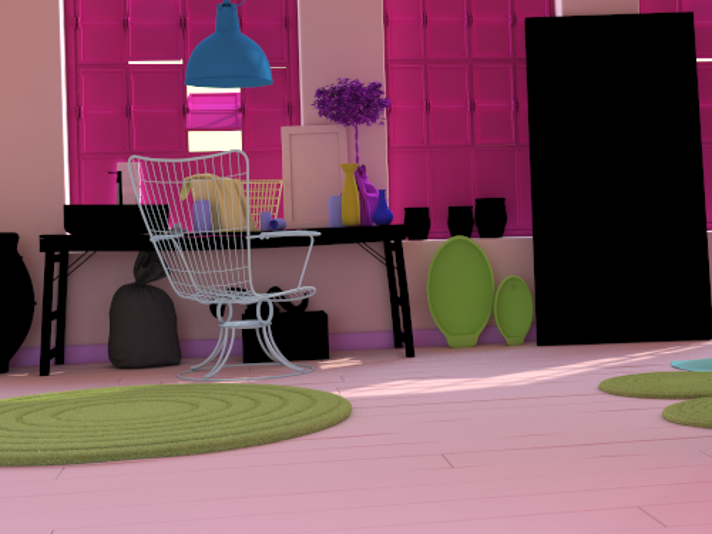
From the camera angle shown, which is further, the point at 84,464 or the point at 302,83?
the point at 302,83

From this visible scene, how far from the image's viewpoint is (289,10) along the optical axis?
27.9 ft

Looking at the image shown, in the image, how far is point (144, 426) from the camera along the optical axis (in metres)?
5.05

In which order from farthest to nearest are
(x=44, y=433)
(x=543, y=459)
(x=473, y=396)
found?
(x=473, y=396)
(x=44, y=433)
(x=543, y=459)

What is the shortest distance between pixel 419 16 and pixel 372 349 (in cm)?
229

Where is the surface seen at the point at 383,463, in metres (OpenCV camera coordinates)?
(0.10, 0.67, 4.33)

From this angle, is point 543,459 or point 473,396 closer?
point 543,459

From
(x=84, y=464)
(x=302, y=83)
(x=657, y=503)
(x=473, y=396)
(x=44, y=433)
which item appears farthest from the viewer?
(x=302, y=83)

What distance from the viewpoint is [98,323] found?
827 cm

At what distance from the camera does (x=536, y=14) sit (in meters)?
8.67

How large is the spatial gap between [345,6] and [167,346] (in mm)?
2500

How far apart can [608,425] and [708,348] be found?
2.94 meters

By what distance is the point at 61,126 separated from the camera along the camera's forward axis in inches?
323

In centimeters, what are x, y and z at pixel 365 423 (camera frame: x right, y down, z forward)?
(4, 64, 523)

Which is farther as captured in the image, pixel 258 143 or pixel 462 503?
pixel 258 143

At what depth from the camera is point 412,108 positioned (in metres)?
8.61

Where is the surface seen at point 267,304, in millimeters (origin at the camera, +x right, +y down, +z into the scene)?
(-546, 228, 7966)

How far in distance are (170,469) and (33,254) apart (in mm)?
4113

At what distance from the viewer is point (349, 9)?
27.4 feet

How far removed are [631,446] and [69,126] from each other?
5133mm

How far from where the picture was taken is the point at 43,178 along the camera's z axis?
8212mm

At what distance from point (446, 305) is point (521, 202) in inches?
37.0

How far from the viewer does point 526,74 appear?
8.68m
